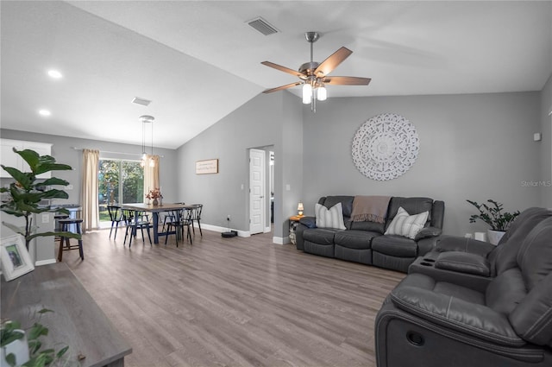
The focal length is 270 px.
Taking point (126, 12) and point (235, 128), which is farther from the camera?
point (235, 128)

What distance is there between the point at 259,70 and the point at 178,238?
3670 mm

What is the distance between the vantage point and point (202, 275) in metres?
3.58

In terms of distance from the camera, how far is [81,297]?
4.38ft

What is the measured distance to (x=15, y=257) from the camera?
1.42 m

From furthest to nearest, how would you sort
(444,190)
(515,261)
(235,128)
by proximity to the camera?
(235,128) > (444,190) > (515,261)

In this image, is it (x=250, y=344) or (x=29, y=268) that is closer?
(x=29, y=268)

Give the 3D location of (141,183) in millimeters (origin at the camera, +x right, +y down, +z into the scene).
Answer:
(-4080, 0, 8086)

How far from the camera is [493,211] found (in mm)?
4023

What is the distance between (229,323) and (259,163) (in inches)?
185

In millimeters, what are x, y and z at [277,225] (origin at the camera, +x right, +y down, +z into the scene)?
(27, 880, 5535)

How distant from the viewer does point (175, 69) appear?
4535 millimetres

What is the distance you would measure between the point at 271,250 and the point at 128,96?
13.2 ft

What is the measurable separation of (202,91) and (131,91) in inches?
51.0

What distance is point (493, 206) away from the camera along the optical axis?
13.3 ft

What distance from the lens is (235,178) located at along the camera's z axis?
6523 mm

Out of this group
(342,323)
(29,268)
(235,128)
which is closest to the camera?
(29,268)

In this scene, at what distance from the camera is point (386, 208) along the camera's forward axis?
14.7 ft

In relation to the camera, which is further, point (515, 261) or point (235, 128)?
point (235, 128)

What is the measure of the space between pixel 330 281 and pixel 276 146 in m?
3.04

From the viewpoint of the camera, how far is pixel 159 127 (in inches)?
268

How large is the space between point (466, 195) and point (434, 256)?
2.27m

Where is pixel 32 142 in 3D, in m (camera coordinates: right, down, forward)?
(-5.30, -0.88, 5.78)
